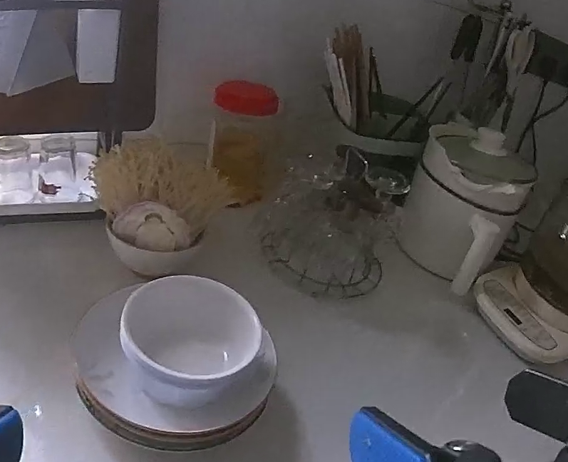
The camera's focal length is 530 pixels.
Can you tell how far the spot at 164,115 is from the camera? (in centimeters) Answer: The camera is 78.7 cm from the spot at 164,115.
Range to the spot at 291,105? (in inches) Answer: 33.0 in from the camera.
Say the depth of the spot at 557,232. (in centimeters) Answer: Roughly 68.1 cm.
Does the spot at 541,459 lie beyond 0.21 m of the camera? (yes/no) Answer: yes
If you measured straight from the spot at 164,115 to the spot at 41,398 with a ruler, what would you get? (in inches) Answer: Looks like 19.0 in.
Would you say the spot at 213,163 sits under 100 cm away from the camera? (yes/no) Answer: yes
